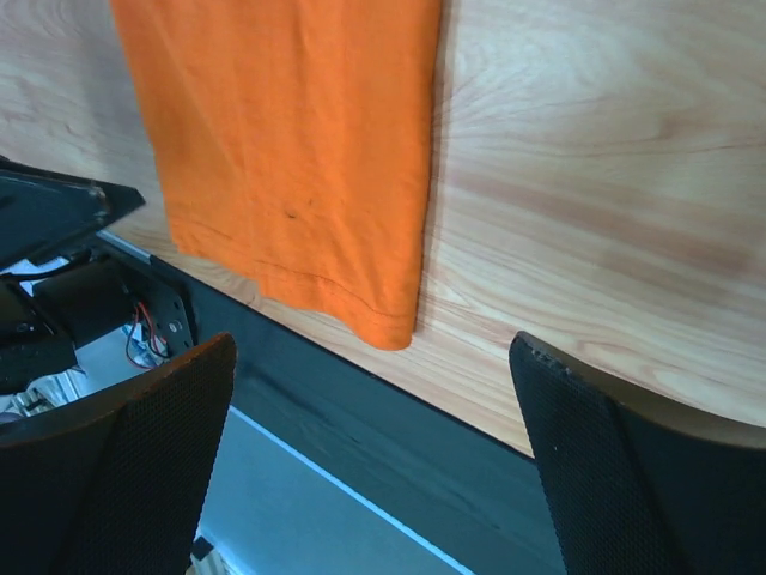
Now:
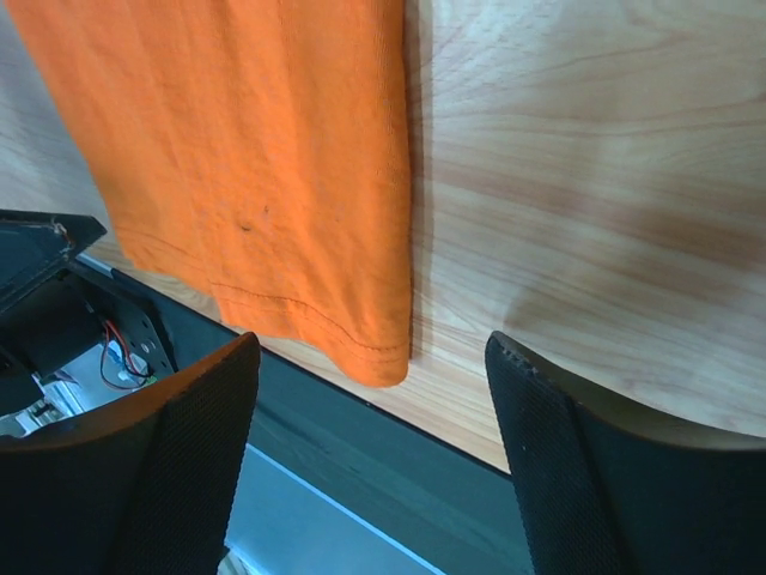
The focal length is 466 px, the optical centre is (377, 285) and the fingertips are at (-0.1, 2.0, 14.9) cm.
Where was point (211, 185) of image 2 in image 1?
[268, 180]
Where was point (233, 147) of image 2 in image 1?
[291, 152]
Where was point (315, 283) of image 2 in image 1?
[343, 263]
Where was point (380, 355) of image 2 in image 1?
[392, 321]
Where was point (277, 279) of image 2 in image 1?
[311, 259]
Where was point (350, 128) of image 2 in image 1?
[387, 141]
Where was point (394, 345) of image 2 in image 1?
[404, 314]
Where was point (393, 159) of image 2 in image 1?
[417, 165]
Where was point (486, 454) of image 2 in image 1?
[477, 419]
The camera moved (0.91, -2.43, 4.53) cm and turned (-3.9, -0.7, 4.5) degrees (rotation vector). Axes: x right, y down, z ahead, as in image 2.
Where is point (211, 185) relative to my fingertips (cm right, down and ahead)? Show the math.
Match in image 1: (268, 180)
Lens distortion: small
Without the rotation = (268, 180) rotated by (3.9, 0.7, -4.5) degrees = (263, 155)
Disparity in x = 263 − 211 = 52 px
Pixels from centre = 263 − 377 = -114 px
Depth = (focal length × move right − pixels from centre × move ahead) ÷ disparity = (466 × 0.91 − (-114) × 4.53) ÷ 52 = (424.06 − (-516.42)) ÷ 52 = 940.48 ÷ 52 = 18.1 cm
Right of the camera = (x − centre x) × depth ÷ focal length = (211 − 377) × 18.1 ÷ 466 = -6.4 cm
Down from the camera = (y − centre y) × depth ÷ focal length = (185 − 285) × 18.1 ÷ 466 = -3.9 cm
Offset = (right, down, depth) − fingertips = (-6.4, -3.9, 18.1) − (-0.1, 2.0, 14.9) = (-6.3, -5.9, 3.2) cm
Between the fingers? no
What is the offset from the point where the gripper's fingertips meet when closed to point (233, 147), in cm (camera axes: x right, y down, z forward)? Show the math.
Match in image 1: (291, 152)
Lens distortion: small
Without the rotation = (291, 152) rotated by (3.9, 0.7, -4.5) degrees = (283, 125)
Disparity in x = 283 − 233 = 50 px
Pixels from centre = 283 − 377 = -94 px
Depth = (focal length × move right − pixels from centre × move ahead) ÷ disparity = (466 × 0.91 − (-94) × 4.53) ÷ 50 = (424.06 − (-425.82)) ÷ 50 = 849.88 ÷ 50 = 17.0 cm
Right of the camera = (x − centre x) × depth ÷ focal length = (233 − 377) × 17.0 ÷ 466 = -5.3 cm
Down from the camera = (y − centre y) × depth ÷ focal length = (147 − 285) × 17.0 ÷ 466 = -5.0 cm
Offset = (right, down, depth) − fingertips = (-5.3, -5.0, 17.0) − (-0.1, 2.0, 14.9) = (-5.2, -7.0, 2.1) cm
Between the fingers? no
